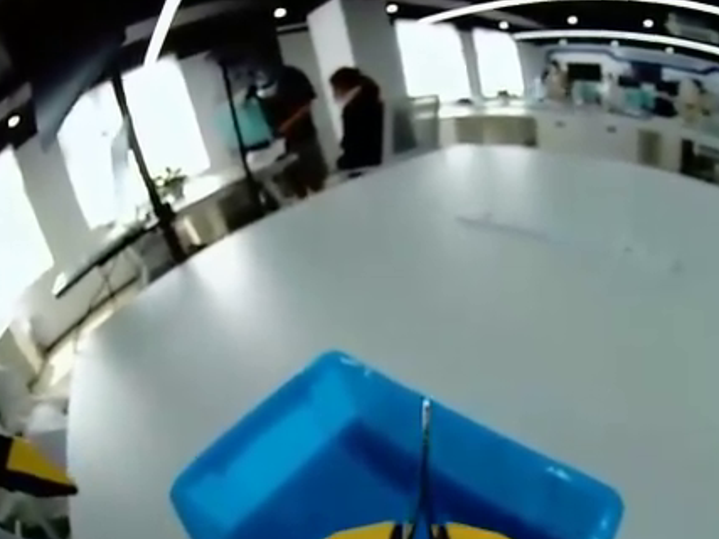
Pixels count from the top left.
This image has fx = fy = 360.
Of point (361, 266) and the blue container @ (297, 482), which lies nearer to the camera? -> the blue container @ (297, 482)
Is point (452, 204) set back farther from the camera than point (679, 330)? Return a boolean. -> true
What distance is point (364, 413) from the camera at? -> approximately 19.3 cm
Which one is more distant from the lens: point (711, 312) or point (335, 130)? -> point (335, 130)
